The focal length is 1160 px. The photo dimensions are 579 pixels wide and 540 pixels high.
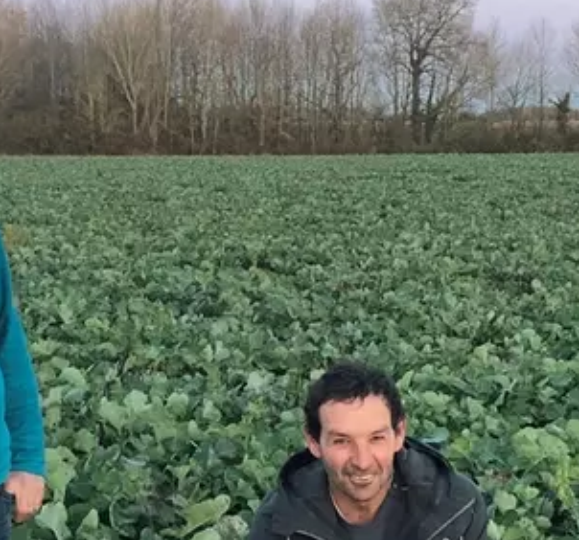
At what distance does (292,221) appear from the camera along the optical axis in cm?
1984

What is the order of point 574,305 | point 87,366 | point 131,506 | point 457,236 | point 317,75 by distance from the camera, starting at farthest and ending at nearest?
point 317,75
point 457,236
point 574,305
point 87,366
point 131,506

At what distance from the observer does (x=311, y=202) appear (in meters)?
23.8

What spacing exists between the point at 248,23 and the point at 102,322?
74132mm

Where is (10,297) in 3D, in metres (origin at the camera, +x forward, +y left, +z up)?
(3.06, 0.74, -0.07)

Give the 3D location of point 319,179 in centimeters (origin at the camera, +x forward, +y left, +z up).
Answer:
(3173, -78, 241)

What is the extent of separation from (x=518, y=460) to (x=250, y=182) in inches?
983

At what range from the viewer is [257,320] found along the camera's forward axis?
35.3 feet

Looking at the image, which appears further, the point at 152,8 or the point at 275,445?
the point at 152,8

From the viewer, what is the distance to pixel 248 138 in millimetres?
69538

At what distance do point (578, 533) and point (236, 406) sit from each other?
8.09ft

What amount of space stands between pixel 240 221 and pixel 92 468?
14.5 metres

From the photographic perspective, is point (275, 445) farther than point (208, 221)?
No

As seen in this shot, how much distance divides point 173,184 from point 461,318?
2066cm

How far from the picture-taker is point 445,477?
316 centimetres

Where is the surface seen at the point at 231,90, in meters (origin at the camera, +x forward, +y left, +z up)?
(78.66, 3.94, 11.77)

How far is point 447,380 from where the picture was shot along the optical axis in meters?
7.29

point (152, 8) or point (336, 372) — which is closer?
point (336, 372)

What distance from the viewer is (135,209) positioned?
2304 centimetres

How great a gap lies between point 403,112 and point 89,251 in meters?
61.3

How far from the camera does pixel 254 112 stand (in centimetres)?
7607

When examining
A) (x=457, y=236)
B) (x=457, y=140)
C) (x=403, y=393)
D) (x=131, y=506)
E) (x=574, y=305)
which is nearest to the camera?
(x=131, y=506)

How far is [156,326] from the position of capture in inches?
371
